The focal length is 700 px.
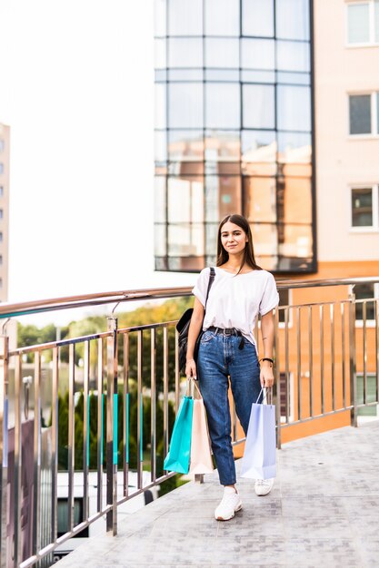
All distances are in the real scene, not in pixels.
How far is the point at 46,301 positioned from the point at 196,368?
98cm

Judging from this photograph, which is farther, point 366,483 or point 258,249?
point 258,249

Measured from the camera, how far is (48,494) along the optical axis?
287 centimetres

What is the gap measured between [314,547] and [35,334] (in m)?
61.9

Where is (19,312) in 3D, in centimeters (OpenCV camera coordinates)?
(-57, 10, 234)

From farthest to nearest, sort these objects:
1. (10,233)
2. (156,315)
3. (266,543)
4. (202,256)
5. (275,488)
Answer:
(10,233), (156,315), (202,256), (275,488), (266,543)

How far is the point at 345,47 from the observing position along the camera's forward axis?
81.7 ft

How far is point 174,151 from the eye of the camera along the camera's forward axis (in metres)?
24.1

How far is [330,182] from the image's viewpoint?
25.4m

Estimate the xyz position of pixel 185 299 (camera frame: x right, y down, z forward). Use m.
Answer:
(-0.19, 0.84, 37.28)

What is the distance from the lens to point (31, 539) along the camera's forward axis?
102 inches

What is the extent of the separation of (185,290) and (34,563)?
4.90ft

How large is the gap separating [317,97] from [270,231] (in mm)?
5190

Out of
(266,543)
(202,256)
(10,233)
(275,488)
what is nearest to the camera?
(266,543)

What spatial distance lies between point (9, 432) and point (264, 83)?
2314cm

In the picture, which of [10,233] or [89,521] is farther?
[10,233]

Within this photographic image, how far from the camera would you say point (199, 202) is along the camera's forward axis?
78.5 feet

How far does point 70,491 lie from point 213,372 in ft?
2.67

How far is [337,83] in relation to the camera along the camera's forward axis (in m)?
24.8

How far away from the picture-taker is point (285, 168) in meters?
24.8

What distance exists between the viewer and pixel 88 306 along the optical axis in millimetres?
2805

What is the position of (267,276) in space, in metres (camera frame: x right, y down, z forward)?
(0.36, -0.04, 3.19)

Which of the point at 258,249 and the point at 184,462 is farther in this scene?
the point at 258,249
